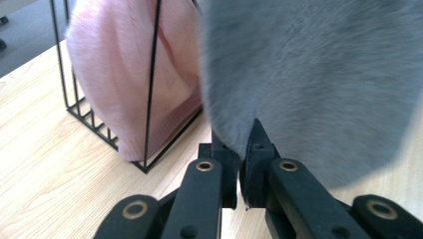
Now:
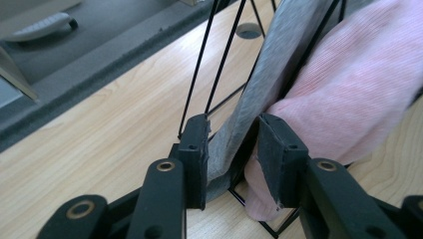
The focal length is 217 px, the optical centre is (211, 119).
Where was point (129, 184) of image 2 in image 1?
[15, 157]
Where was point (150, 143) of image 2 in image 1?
[40, 120]
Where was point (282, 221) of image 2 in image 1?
[153, 158]
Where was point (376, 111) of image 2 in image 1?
[98, 12]
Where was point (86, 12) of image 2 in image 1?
[15, 31]
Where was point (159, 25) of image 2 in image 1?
hidden
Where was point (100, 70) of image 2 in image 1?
hidden
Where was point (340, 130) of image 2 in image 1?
[88, 34]
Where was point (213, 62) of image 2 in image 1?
hidden
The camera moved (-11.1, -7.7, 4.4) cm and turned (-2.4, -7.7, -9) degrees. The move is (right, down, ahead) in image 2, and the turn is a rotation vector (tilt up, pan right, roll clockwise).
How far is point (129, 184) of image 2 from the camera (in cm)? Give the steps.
Same point in image 1: (15, 157)
Lens distortion: small
Corrected for the turn = (15, 157) rotated by (2.4, 7.7, 9) degrees = (61, 119)
Shift in x = 61 - 129 = -68 px
Pixels from centre = 61 - 211 = -150 px
Depth = (focal length × move right - pixels from centre × move ahead) / shift = (217 × (-11.1) - (-150) × 4.4) / (-68) = (-2408.7 - (-660)) / (-68) = -1748.7 / (-68) = 25.7 cm
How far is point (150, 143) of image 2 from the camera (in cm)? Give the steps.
Same point in image 1: (40, 120)
Lens distortion: small
Corrected for the turn = (40, 120) rotated by (2.4, 7.7, 9) degrees = (85, 89)
Shift in x = 85 - 150 = -65 px
Pixels from centre = 85 - 211 = -126 px
Depth = (focal length × move right - pixels from centre × move ahead) / shift = (217 × (-11.1) - (-126) × 4.4) / (-65) = (-2408.7 - (-554.4)) / (-65) = -1854.3 / (-65) = 28.5 cm
